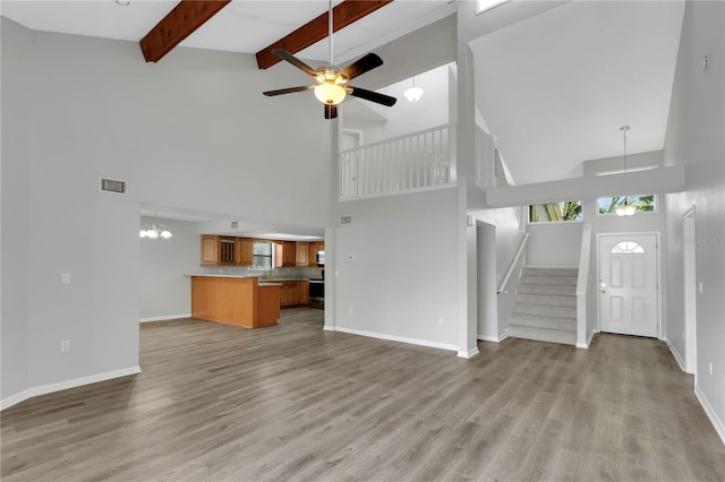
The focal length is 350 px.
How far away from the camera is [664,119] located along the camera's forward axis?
559cm

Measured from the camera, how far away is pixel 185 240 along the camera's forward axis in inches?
344

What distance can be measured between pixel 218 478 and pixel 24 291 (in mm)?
2956

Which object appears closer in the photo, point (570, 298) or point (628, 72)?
point (628, 72)

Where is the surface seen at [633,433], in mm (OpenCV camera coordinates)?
(2189, 1558, 2824)

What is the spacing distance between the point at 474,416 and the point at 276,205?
428 cm

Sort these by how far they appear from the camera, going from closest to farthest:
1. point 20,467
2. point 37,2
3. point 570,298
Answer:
point 20,467, point 37,2, point 570,298

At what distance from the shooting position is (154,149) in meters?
4.41

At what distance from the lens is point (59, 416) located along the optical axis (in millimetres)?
3090

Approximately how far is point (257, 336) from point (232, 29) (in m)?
4.88

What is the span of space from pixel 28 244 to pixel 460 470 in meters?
4.45

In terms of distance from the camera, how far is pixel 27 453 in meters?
2.51

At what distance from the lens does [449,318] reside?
5410mm

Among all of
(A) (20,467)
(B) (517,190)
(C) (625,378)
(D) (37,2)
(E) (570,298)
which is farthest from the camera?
(E) (570,298)

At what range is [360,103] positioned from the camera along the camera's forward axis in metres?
8.05

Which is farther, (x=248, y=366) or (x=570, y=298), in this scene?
(x=570, y=298)

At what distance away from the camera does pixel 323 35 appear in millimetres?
4723

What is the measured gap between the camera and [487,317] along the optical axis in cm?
609

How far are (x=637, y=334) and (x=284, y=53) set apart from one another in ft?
24.6

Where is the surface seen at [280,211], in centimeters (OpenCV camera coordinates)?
(-140, -51, 595)

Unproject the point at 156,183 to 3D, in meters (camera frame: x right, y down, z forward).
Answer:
(-2.60, -0.72, 4.43)

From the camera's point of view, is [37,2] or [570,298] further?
[570,298]

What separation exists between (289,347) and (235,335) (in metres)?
1.54
